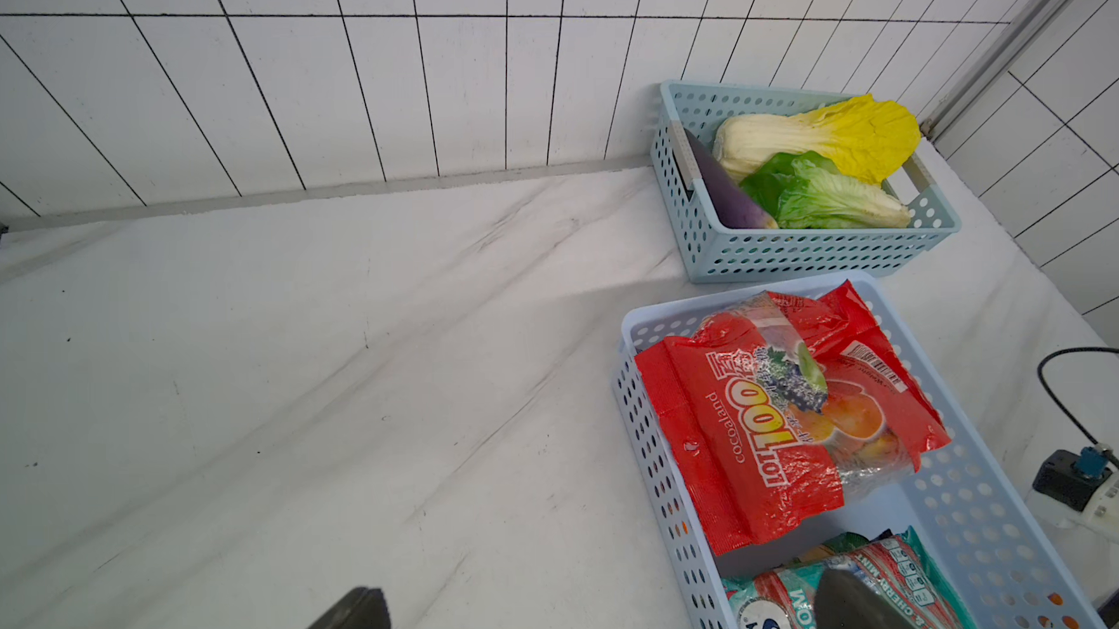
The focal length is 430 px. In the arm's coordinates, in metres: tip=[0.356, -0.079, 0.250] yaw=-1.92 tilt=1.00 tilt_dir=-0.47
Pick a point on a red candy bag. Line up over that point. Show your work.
Red candy bag: pixel (794, 411)
Spot straight below the gripper: (514, 612)
Error right in the image ≈ 0.152 m
Error up in the image ≈ 0.098 m
Image right, in the arm's axes = (cos(yaw), sin(yaw)) = (cos(-1.92), sin(-1.92)) = (-0.342, -0.940)
Image up, in the arm's axes = (-sin(yaw), cos(yaw)) = (0.940, -0.342)
Move = error right × image right + error up × image up = 0.152 × (-0.342, -0.940) + 0.098 × (0.940, -0.342) = (0.040, -0.176) m
Target = tip + move = (0.356, -0.079) + (0.040, -0.176) = (0.396, -0.255) m
Length of the move = √(0.040² + (-0.176)²) = 0.180 m
Lined up to begin with (within 0.02 m)? 0.180 ≥ 0.02, so no
